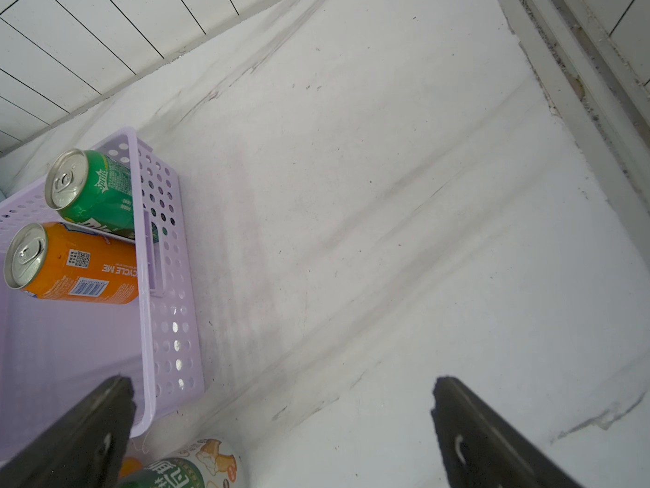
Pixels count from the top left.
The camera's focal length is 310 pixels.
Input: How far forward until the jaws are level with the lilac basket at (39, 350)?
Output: 216 mm
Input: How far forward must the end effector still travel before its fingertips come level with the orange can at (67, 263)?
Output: 165 mm
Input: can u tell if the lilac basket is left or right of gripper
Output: left
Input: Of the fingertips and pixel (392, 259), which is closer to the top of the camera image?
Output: pixel (392, 259)
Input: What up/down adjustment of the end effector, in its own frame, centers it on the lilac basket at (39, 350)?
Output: down 229 mm
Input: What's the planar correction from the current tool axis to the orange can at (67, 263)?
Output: left 192 mm, down 70 mm
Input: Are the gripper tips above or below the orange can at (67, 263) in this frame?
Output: below
